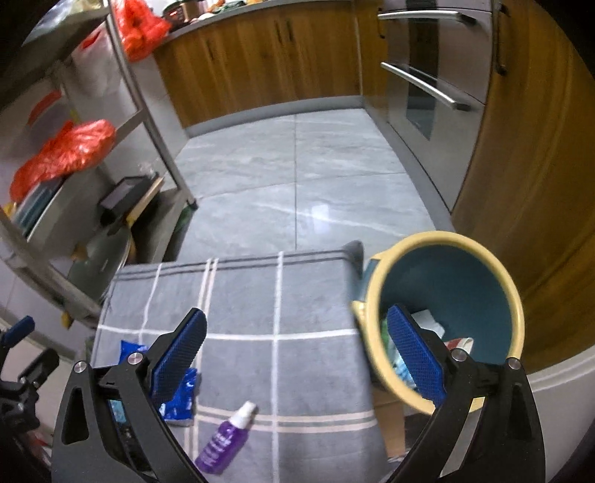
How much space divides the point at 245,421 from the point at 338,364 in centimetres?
13.7

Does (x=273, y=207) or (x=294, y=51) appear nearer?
(x=273, y=207)

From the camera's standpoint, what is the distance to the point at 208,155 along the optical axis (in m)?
1.15

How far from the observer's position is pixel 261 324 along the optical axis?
0.989 feet

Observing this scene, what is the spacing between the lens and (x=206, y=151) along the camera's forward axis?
46.71 inches

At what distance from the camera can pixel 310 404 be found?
22.8cm

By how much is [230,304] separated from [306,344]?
0.13m

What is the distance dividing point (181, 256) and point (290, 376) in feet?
2.04

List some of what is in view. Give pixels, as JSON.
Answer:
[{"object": "yellow-rimmed bin", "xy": [515, 297]}]

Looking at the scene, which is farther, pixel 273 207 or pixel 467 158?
pixel 273 207

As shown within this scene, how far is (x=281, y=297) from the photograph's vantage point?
32.2 centimetres

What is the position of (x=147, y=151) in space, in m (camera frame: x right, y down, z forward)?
(-0.813, -0.509, 0.955)

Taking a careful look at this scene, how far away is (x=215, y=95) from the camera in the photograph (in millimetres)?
1149

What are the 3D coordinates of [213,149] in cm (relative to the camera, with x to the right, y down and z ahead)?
(-48.9, -55.5, 117.6)

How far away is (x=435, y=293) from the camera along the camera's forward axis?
386 mm

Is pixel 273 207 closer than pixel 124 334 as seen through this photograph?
No

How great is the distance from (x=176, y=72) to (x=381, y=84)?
1.20 metres

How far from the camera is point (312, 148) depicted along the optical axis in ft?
3.28
